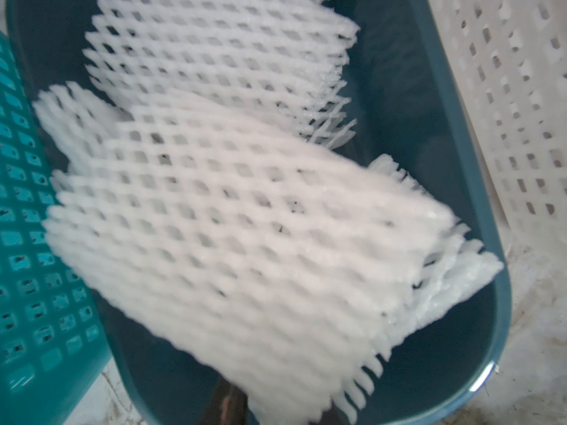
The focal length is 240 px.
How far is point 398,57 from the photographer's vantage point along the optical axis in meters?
0.103

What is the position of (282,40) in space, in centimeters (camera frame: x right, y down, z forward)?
(-0.1, -6.5, 9.9)

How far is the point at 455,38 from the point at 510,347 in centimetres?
17.0

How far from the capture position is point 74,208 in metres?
0.081

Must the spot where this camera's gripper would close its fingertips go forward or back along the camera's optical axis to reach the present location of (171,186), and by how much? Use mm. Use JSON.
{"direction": "back", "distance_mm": 18}

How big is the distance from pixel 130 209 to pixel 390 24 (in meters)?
0.118

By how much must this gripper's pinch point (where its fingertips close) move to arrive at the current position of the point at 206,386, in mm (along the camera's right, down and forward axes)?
(-37, 34, 30)

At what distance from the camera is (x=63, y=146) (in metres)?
0.087

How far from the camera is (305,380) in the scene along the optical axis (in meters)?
0.061

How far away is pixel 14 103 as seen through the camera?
0.119 m

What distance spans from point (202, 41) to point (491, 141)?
15.4 centimetres

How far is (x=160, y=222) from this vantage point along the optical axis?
72 mm

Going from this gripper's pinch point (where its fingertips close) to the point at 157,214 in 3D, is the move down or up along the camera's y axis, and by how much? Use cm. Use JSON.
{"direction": "up", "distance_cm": 5.3}

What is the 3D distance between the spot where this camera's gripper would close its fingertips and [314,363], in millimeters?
38

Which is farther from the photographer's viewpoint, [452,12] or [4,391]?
[452,12]

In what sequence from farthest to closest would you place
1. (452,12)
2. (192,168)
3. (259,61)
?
(452,12) → (259,61) → (192,168)

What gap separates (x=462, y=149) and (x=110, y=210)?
0.120 m

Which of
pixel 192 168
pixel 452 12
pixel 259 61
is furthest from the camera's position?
pixel 452 12

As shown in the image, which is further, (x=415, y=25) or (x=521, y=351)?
(x=521, y=351)

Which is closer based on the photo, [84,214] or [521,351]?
[84,214]

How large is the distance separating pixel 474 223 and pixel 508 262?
3.70 inches

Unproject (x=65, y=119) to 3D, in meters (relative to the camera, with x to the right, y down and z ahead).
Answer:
(-0.082, -0.033, 0.087)

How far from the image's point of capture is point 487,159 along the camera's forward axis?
14.2cm

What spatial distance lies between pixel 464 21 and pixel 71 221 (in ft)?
0.671

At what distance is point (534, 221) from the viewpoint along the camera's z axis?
0.127 metres

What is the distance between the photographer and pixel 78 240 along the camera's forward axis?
0.078 m

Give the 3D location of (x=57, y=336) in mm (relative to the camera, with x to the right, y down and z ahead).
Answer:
(-106, 54, 105)
